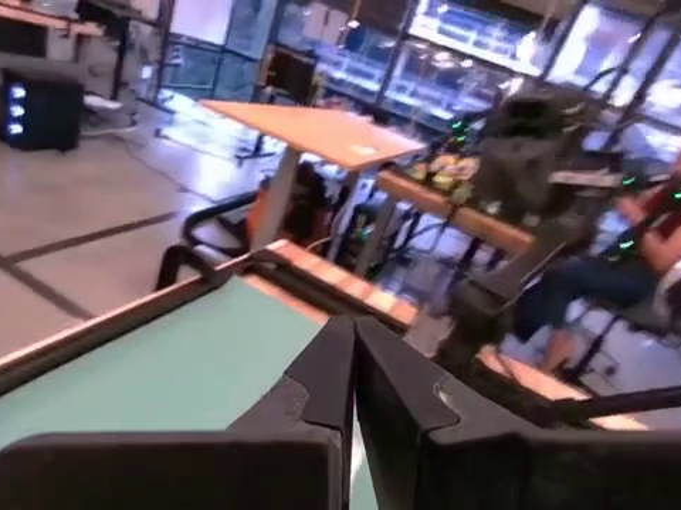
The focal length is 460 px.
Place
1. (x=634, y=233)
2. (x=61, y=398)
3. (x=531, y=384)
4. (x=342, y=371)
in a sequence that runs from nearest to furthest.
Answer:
(x=342, y=371)
(x=61, y=398)
(x=531, y=384)
(x=634, y=233)

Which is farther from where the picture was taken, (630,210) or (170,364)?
(630,210)

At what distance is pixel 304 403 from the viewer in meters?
0.065

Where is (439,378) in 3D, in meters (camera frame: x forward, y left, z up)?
(0.074, -0.016, -0.020)

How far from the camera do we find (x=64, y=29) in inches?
143.45

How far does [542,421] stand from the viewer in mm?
692

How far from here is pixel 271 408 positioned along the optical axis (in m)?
0.063

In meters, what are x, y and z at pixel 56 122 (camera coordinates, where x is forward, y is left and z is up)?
(3.362, 2.181, 1.017)

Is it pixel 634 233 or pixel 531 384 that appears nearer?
pixel 531 384

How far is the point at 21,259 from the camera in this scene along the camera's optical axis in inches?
81.53

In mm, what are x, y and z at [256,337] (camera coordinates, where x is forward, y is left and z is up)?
(650, 122, -119)

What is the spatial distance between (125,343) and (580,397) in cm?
65.7

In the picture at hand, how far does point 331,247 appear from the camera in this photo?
3043mm

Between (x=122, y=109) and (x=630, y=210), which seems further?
(x=122, y=109)

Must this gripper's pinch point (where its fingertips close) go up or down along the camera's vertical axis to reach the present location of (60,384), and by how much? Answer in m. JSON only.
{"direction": "down", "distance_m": 0.113}

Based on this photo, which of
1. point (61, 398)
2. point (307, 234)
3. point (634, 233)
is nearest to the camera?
point (61, 398)

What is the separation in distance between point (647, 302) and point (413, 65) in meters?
3.026

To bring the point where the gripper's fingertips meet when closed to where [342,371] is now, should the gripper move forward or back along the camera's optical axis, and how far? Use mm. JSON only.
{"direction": "back", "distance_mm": 34}

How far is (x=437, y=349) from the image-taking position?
75.3 centimetres

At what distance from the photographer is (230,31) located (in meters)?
4.603

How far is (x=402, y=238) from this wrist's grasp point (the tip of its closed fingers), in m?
3.309

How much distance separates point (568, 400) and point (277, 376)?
0.431 metres

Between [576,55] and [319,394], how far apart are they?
189.94 inches

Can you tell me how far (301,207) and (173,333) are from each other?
99.32 inches

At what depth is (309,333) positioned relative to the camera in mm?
712

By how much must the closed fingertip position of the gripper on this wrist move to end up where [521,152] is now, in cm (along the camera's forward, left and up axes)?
(36.0, -17.6, 12.2)

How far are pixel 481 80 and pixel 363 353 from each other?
4.613 m
